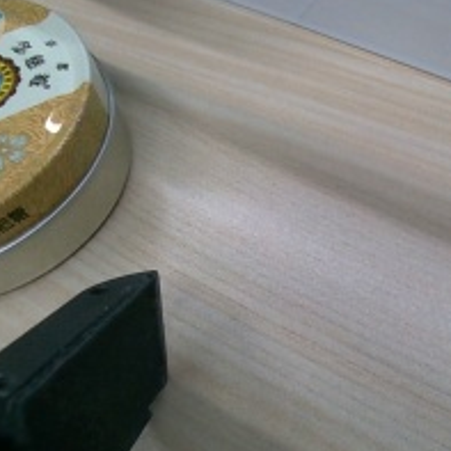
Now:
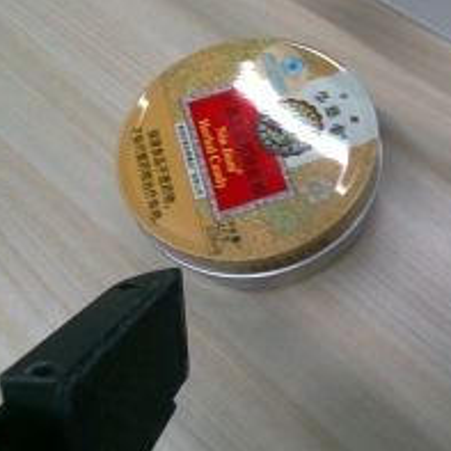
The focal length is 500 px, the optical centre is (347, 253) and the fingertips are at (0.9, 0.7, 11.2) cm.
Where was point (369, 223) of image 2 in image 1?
[123, 200]
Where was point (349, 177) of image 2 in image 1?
[50, 130]
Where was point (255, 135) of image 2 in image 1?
out of view
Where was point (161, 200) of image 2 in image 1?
out of view
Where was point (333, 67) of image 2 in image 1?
[38, 14]
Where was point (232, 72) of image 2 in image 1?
out of view
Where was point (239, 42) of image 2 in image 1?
out of view
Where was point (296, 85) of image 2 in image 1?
out of view
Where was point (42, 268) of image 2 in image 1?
out of view
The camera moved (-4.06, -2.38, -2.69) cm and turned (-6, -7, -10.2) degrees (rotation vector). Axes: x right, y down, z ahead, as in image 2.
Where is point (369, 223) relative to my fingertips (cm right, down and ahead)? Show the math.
Match in image 1: (123, 200)
Lens distortion: small
Corrected for the turn = (123, 200) rotated by (6, 7, 10.2) degrees = (206, 117)
Disparity in x = 206 - 369 = -163 px
Pixels from centre = 206 - 347 = -141 px
Depth = (focal length * move right - pixels from centre * move ahead) / disparity = (500 * (-4.06) - (-141) * (-2.69)) / (-163) = (-2030 - 379.29) / (-163) = -2409.29 / (-163) = 14.8 cm
Right of the camera = (x - centre x) * depth / focal length = (369 - 347) * 14.8 / 500 = 0.7 cm
Down from the camera = (y - centre y) * depth / focal length = (223 - 253) * 14.8 / 500 = -0.9 cm
Offset = (right, down, depth) - fingertips = (0.7, -0.9, 14.8) - (0.9, 0.7, 11.2) = (-0.2, -1.6, 3.6) cm
Between the fingers? no
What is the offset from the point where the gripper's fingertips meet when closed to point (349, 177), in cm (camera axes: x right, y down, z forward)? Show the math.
Match in image 1: (50, 130)
Lens distortion: small
Corrected for the turn = (50, 130) rotated by (6, 7, 10.2) degrees = (148, 37)
Disparity in x = 148 - 349 = -201 px
Pixels from centre = 148 - 347 = -199 px
Depth = (focal length * move right - pixels from centre * move ahead) / disparity = (500 * (-4.06) - (-199) * (-2.69)) / (-201) = (-2030 - 535.31) / (-201) = -2565.31 / (-201) = 12.8 cm
Right of the camera = (x - centre x) * depth / focal length = (349 - 347) * 12.8 / 500 = 0.1 cm
Down from the camera = (y - centre y) * depth / focal length = (177 - 253) * 12.8 / 500 = -1.9 cm
Offset = (right, down, depth) - fingertips = (0.1, -1.9, 12.8) - (0.9, 0.7, 11.2) = (-0.8, -2.6, 1.6) cm
Between the fingers? no
